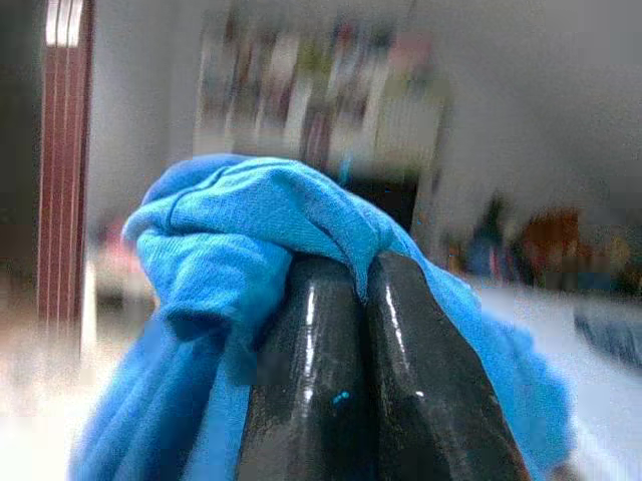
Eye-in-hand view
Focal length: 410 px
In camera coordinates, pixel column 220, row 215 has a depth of 4 inches.
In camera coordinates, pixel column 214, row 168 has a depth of 5 inches.
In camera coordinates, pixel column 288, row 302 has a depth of 3 inches.
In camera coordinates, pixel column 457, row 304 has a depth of 4 inches.
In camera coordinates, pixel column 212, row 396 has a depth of 3 inches.
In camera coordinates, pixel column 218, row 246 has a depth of 3 inches.
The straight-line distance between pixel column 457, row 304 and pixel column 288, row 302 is 2 inches.
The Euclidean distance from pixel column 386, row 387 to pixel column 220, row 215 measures 2 inches.
